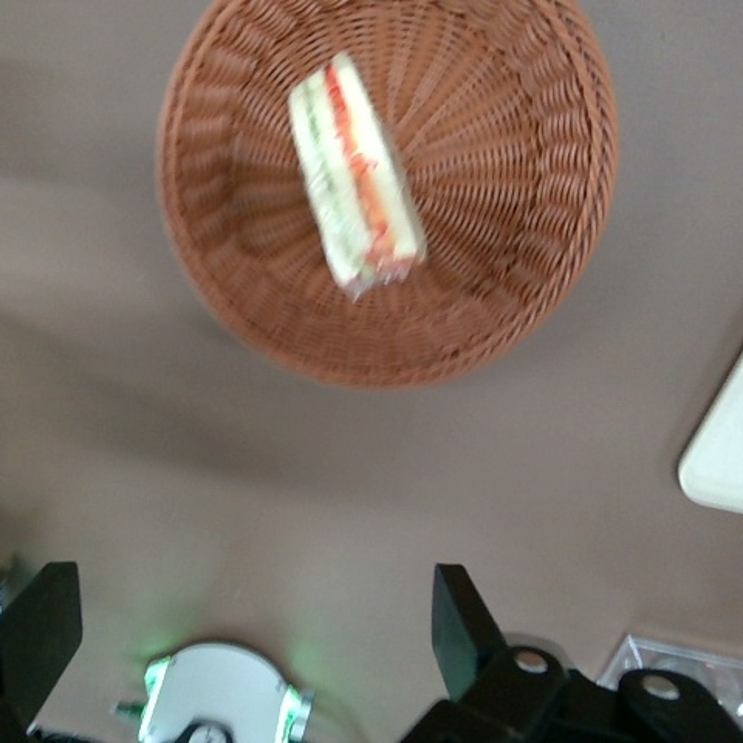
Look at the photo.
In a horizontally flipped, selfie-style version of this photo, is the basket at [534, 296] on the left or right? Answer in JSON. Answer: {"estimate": "left"}
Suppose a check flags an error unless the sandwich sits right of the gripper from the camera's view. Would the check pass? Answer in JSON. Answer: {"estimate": "yes"}
